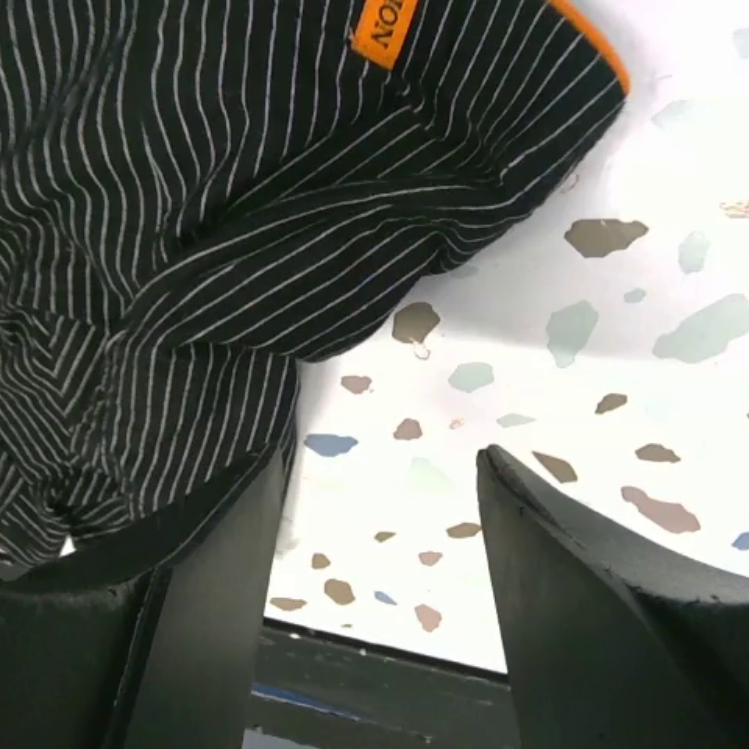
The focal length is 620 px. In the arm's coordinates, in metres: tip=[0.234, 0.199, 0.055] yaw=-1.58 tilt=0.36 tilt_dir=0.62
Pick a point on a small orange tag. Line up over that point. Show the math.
Small orange tag: at (392, 27)
Spot straight below the gripper: (412, 356)
Offset right in the picture: about -0.003 m
Offset up in the picture: about 0.089 m
Picture right, in the arm's axes = (cos(yaw), sin(yaw)) = (cos(-1.58), sin(-1.58)) = (-0.009, -1.000)
Picture up, in the arm's axes = (-sin(yaw), cos(yaw)) = (1.000, -0.009)
Move = offset right * picture right + offset up * picture up = -0.003 * (-0.009, -1.000) + 0.089 * (1.000, -0.009) = (0.089, 0.002) m
New position = tip + move = (0.234, 0.199) + (0.089, 0.002) = (0.323, 0.201) m
Distance to move = sqrt(0.089^2 + 0.002^2) = 0.089 m
Already lined up (within 0.02 m)? 0.089 >= 0.02, so no
